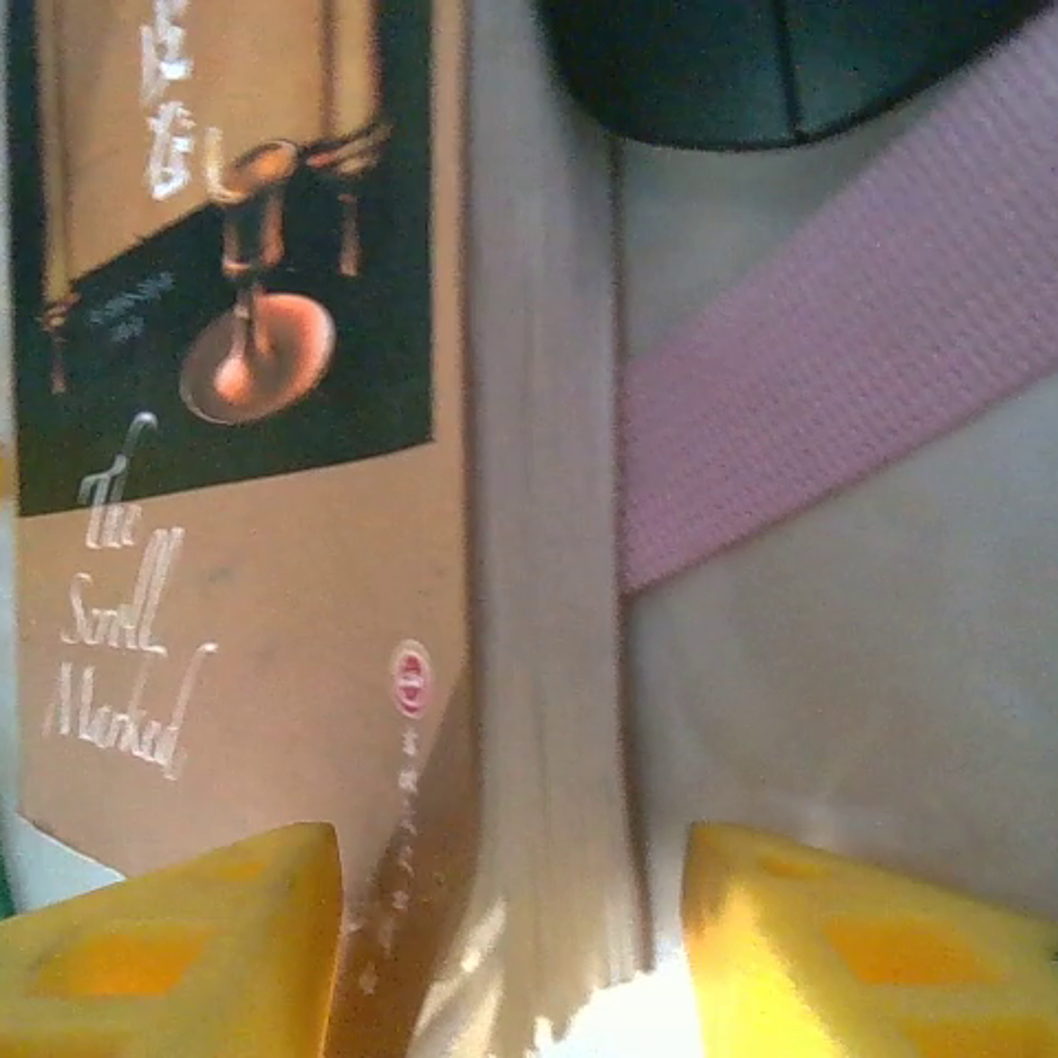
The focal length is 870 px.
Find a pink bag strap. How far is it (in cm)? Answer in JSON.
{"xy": [867, 331], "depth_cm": 8.5}
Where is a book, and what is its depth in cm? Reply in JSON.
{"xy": [250, 331], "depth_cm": 12.0}
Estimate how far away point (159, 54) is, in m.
0.139
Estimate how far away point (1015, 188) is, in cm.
7.6
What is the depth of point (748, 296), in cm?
9.3
